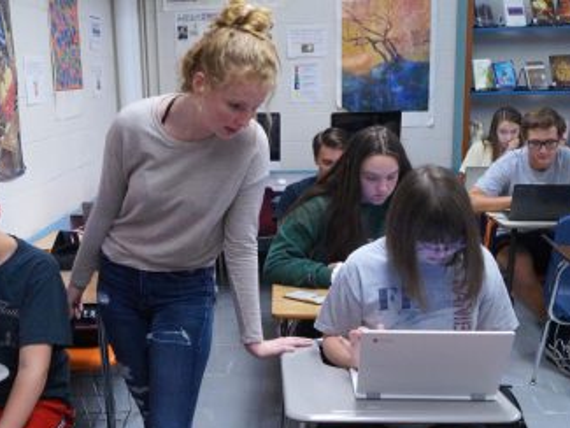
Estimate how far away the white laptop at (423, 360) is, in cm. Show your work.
Edges: (357, 364), (508, 365)
Physical span: about 29.1 cm
Span in pixels = sqrt((508 - 357)^2 + (365 - 364)^2) = 151 px
Focal length: about 780 px
Depth = focal length * physical span / span in pixels = 780 * 29.1 / 151 = 150.3 cm
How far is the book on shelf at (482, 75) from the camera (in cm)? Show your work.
Edges: (482, 58), (484, 90)
Physical span: about 22.9 cm
Span in pixels = sqrt((484 - 482)^2 + (90 - 58)^2) = 32 px
Depth = focal length * physical span / span in pixels = 780 * 22.9 / 32 = 558.2 cm
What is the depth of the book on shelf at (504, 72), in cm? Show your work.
Edges: (505, 60), (505, 89)
Physical span: about 20.9 cm
Span in pixels = 89 - 60 = 29 px
Depth = focal length * physical span / span in pixels = 780 * 20.9 / 29 = 562.1 cm
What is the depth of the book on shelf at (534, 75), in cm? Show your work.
Edges: (536, 61), (536, 89)
Physical span: about 20.7 cm
Span in pixels = 89 - 61 = 28 px
Depth = focal length * physical span / span in pixels = 780 * 20.7 / 28 = 576.6 cm
